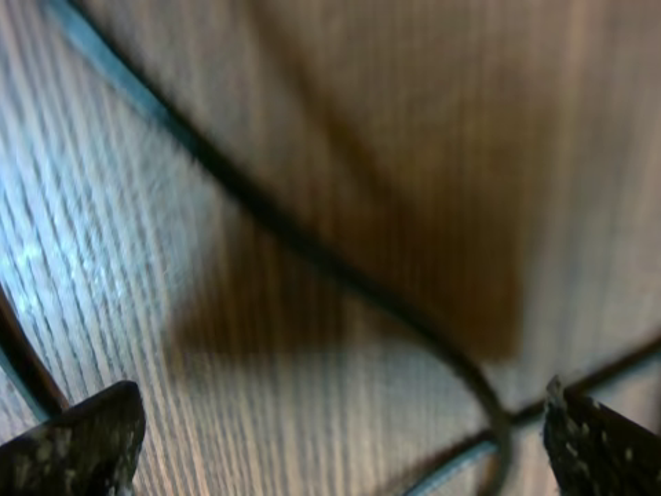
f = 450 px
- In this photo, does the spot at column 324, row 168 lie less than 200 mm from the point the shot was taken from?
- Yes.
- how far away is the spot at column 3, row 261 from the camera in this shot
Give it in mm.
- I'd estimate 98 mm.
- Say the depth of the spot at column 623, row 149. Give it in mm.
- Its depth is about 93 mm.
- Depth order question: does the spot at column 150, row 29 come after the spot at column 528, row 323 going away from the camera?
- No.
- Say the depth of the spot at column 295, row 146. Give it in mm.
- The spot at column 295, row 146 sits about 91 mm away.
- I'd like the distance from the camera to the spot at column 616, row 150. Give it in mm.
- The depth is 93 mm.
